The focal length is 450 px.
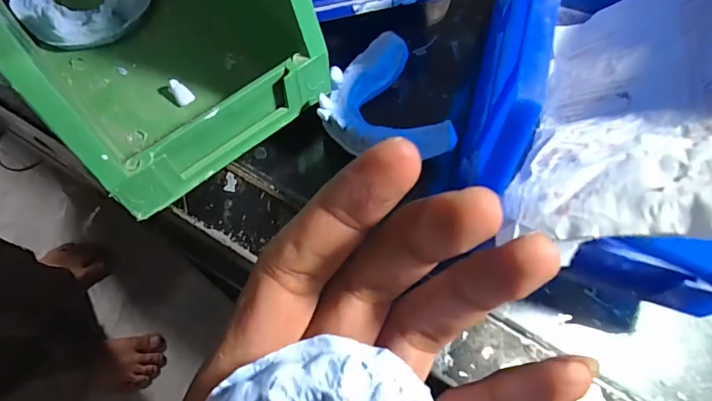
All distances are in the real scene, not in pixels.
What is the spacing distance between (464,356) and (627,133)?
0.343 ft

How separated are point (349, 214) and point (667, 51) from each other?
161 millimetres

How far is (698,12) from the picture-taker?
0.185 metres

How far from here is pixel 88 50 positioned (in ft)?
0.728

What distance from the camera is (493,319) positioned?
0.189m

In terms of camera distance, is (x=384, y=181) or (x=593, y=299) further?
(x=593, y=299)

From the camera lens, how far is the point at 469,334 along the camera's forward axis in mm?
185

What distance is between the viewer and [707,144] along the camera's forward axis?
0.131 meters

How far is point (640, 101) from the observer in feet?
0.582

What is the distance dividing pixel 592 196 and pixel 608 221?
12 mm

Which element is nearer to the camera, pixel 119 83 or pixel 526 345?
pixel 526 345

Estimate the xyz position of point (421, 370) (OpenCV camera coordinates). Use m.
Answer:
(0.019, 0.050, 0.131)

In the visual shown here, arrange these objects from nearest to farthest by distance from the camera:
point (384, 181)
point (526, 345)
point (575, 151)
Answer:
point (384, 181) < point (575, 151) < point (526, 345)

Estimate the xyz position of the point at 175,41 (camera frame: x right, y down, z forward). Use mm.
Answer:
(-93, -82, 231)

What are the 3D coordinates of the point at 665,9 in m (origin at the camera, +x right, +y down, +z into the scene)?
(0.137, -0.085, 0.199)

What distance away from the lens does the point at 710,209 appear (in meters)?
0.112

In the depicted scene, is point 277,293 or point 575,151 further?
point 575,151

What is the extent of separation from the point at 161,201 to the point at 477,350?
5.55 inches

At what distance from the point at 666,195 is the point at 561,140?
58 mm

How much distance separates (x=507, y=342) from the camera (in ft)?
0.607

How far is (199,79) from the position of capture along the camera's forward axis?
22.1cm

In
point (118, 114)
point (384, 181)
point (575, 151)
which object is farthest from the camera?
point (118, 114)

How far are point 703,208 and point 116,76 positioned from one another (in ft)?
0.780
